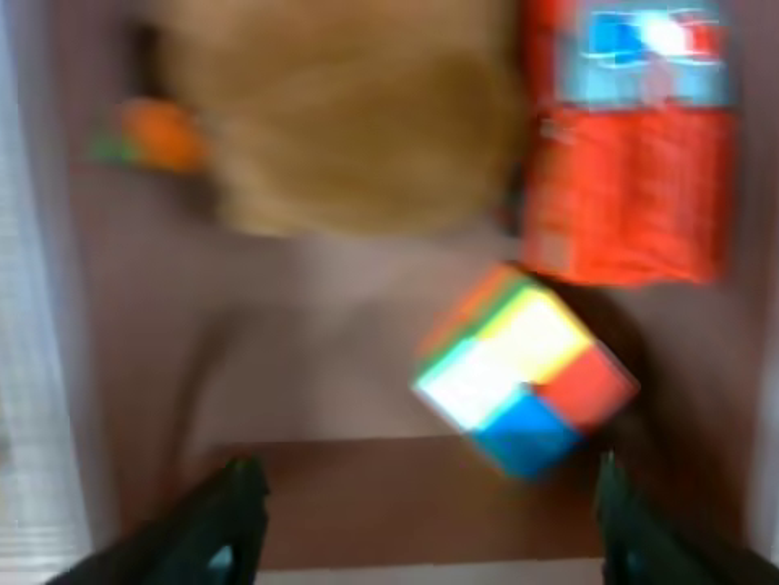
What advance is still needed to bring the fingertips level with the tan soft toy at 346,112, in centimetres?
6.5
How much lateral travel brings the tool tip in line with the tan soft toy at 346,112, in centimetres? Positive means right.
-2.1
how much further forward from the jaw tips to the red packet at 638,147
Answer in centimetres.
7.0
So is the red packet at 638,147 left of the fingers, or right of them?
right
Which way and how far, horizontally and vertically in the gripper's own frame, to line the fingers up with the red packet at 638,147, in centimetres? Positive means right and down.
5.4, -4.6
